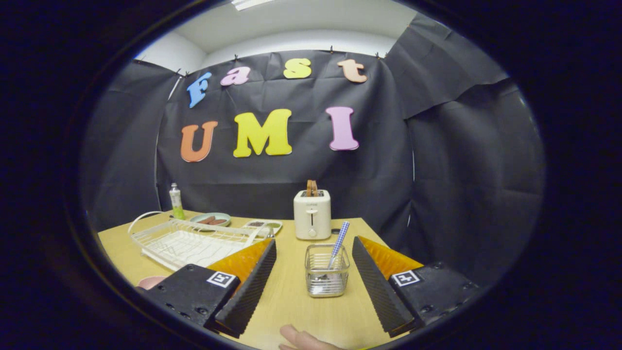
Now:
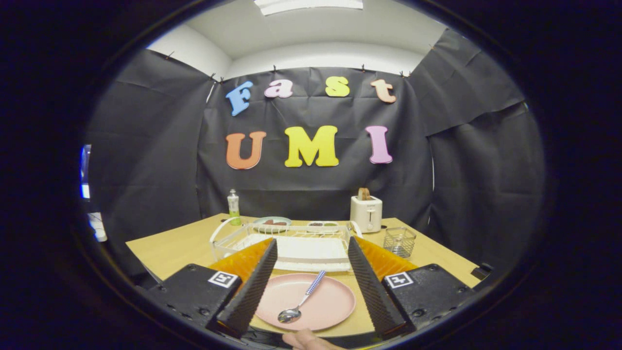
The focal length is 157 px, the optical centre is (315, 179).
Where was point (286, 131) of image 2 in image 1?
[236, 118]
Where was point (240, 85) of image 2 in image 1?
[200, 77]
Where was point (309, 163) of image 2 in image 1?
[258, 152]
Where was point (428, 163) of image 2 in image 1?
[407, 150]
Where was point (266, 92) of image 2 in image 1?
[222, 81]
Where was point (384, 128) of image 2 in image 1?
[349, 109]
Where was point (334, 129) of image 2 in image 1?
[287, 112]
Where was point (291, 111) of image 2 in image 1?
[244, 97]
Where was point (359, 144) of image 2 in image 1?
[317, 128]
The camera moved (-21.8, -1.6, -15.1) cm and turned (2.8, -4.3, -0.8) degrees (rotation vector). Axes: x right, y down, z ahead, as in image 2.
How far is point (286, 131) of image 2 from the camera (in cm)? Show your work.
In image 1: (236, 118)
Lens distortion: too large to triangulate
Depth by eye ≈ 100.6 cm
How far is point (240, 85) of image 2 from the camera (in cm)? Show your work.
In image 1: (200, 77)
Lens distortion: too large to triangulate
Depth by eye ≈ 100.1 cm
